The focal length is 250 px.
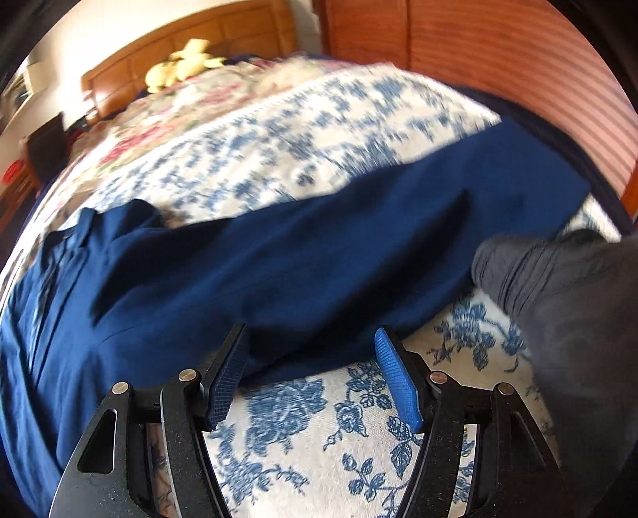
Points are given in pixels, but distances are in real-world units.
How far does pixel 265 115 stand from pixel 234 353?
1.247 ft

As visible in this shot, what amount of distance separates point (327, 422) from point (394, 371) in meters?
0.048

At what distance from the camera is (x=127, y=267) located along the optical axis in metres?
0.140

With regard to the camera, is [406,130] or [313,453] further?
[406,130]

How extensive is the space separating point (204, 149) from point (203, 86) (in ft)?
2.868

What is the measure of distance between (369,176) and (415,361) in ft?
0.487

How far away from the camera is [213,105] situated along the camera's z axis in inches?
21.06

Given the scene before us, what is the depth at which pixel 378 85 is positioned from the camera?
0.951ft

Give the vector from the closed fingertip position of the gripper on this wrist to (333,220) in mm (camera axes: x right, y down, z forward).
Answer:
(13, -65, 30)

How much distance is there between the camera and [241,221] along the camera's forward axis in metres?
0.184

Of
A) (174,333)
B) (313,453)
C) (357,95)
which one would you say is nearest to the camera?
(313,453)

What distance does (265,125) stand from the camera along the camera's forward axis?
317mm

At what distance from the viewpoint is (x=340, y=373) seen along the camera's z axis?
119mm

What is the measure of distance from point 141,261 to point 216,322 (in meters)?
0.082

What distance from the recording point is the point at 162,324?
11.8 cm

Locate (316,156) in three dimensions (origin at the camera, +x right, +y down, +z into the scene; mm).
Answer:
(5, -111, 236)

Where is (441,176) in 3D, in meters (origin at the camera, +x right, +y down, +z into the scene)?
(0.099, -0.068, 0.161)

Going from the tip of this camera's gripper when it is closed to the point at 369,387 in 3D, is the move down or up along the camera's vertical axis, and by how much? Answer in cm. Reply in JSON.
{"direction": "down", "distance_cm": 2.7}

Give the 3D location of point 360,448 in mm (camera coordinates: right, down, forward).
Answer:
(23, 90, 93)

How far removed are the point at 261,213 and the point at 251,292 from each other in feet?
0.260

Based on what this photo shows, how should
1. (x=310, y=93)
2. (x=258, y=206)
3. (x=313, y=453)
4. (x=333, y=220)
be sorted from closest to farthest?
1. (x=313, y=453)
2. (x=333, y=220)
3. (x=258, y=206)
4. (x=310, y=93)

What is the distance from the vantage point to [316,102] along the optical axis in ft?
1.060

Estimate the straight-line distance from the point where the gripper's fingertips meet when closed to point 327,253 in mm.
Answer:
46

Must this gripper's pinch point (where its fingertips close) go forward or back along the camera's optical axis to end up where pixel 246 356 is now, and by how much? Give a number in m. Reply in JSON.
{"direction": "back", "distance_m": 0.021}

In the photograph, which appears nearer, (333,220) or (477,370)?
(477,370)

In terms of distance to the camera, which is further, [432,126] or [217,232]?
[432,126]

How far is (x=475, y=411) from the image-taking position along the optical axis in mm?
57
